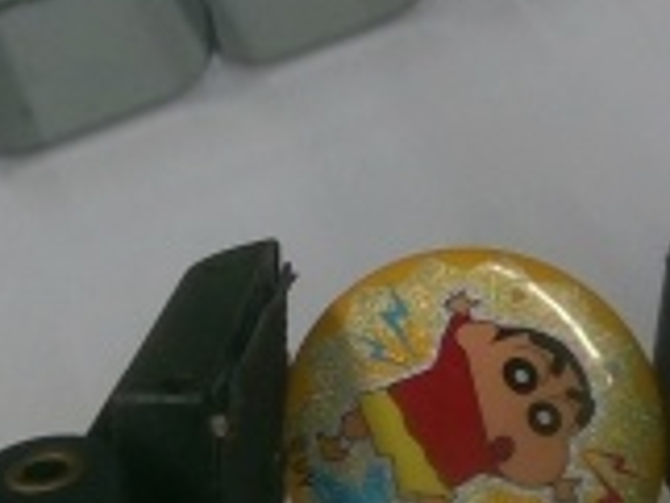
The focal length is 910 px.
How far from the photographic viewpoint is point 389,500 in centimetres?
8.6

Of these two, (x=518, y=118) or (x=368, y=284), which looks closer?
(x=368, y=284)

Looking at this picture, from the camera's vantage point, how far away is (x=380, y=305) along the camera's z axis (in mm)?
93

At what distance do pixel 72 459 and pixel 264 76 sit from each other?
169 mm

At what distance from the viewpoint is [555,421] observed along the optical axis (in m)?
0.09

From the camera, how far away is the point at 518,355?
0.09 metres

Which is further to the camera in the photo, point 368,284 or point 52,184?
point 52,184

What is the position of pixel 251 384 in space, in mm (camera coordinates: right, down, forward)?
(-7, 11, 78)

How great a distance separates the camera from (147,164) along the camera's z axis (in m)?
0.21

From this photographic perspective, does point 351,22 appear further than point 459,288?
Yes

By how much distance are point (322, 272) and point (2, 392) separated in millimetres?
70

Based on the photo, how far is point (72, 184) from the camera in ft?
0.69

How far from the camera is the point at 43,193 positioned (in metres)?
0.21

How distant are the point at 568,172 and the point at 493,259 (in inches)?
4.94

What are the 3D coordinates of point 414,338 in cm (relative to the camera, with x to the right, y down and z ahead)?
(0.8, 0.9, 9.1)

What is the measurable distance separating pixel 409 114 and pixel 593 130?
4.4 cm

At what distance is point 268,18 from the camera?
21.3 cm

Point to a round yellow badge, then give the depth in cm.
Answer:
(472,438), 8.7 cm
